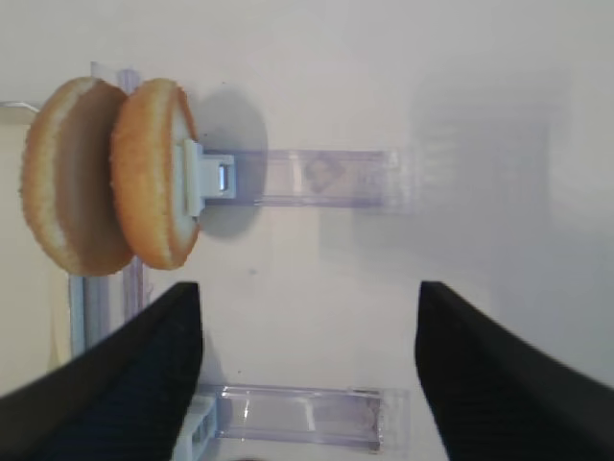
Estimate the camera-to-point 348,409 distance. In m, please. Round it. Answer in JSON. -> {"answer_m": 0.29}
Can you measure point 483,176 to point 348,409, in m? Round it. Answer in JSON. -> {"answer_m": 0.16}
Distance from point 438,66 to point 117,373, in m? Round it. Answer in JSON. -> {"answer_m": 0.24}
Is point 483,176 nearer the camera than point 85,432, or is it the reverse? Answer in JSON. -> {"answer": "point 85,432"}
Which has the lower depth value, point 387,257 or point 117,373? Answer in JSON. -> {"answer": "point 117,373"}
